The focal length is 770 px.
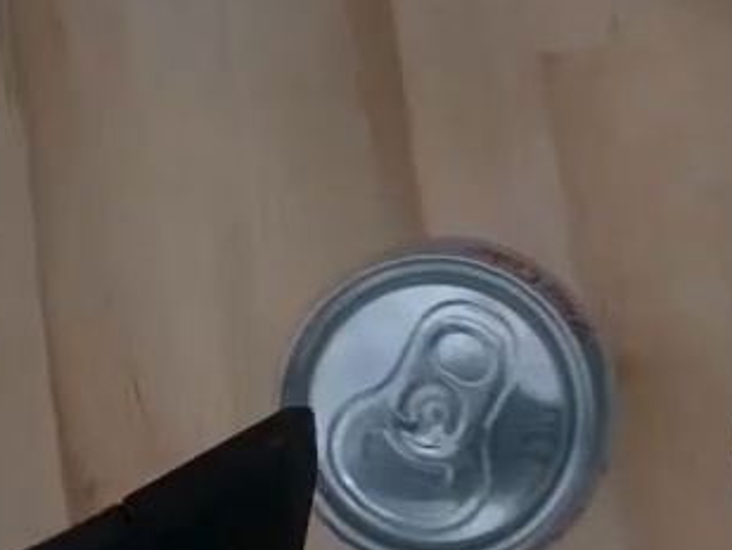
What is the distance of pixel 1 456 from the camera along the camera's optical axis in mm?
279

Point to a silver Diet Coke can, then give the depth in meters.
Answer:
(448, 408), 0.127 meters

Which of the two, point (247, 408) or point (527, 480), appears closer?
point (527, 480)

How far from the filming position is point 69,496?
0.272 metres

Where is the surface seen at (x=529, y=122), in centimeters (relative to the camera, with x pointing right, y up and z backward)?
(5.4, 5.0, -25.1)

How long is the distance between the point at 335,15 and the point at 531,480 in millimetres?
196

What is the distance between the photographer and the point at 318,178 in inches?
10.44

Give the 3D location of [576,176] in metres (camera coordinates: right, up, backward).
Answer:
(0.069, 0.032, -0.246)

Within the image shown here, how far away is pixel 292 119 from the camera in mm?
270

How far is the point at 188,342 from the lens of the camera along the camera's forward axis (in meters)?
0.269

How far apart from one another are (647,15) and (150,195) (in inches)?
7.04

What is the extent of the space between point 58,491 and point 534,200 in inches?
7.45

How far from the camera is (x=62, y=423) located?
27.5 centimetres

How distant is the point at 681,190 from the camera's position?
0.238 m

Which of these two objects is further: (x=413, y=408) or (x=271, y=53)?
(x=271, y=53)

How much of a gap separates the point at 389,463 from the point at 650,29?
18.6 centimetres

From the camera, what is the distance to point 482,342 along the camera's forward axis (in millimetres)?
128

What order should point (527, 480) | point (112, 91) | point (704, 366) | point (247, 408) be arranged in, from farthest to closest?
point (112, 91), point (247, 408), point (704, 366), point (527, 480)
